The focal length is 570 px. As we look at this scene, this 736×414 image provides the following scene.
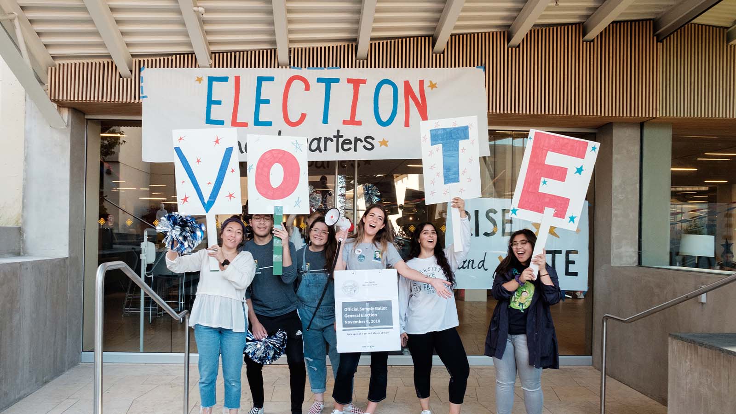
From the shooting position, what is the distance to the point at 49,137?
18.7 ft

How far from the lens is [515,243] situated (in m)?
3.95

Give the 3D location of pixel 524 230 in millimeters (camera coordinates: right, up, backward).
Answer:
(1092, -165, -3959)

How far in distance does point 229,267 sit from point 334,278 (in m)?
0.77

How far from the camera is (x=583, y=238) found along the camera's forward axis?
6.23 m

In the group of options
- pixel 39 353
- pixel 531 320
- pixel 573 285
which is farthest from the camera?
pixel 573 285

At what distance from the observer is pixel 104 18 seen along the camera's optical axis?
4.66 m

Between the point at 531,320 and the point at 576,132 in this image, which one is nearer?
the point at 531,320

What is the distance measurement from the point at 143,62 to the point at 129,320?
2696mm

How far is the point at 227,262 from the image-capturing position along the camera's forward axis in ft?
12.8

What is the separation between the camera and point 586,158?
3680 millimetres

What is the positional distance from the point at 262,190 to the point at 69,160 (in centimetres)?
288

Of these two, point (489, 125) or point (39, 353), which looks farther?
point (489, 125)

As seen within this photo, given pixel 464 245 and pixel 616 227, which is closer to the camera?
pixel 464 245

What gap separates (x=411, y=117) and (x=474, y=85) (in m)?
0.69

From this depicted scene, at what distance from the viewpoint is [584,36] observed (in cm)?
555

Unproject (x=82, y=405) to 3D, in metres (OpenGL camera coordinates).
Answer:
(-2.34, -1.62, -4.66)

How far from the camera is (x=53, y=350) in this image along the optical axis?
5359mm

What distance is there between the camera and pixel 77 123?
232 inches

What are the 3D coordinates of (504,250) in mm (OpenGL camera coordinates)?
(1483, -473, -6176)

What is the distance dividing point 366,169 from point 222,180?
247cm

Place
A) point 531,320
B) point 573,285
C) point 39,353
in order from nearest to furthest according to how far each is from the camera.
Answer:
point 531,320
point 39,353
point 573,285

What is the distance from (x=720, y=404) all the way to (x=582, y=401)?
7.18 ft
